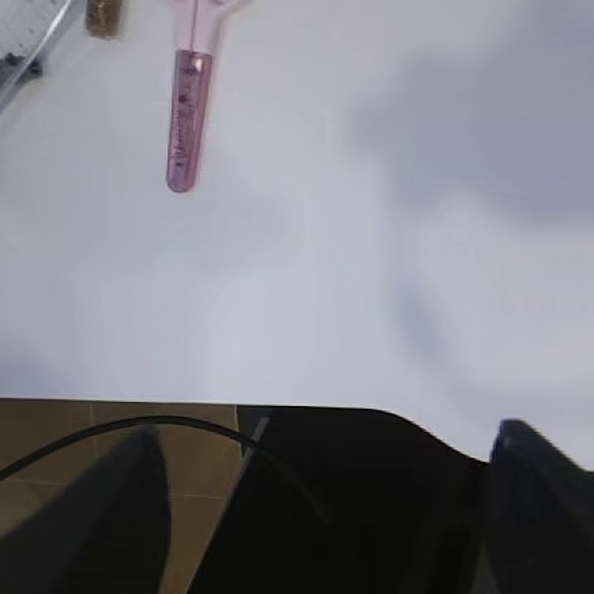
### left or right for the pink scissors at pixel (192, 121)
Left

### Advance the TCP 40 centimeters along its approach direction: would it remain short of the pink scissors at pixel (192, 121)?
No

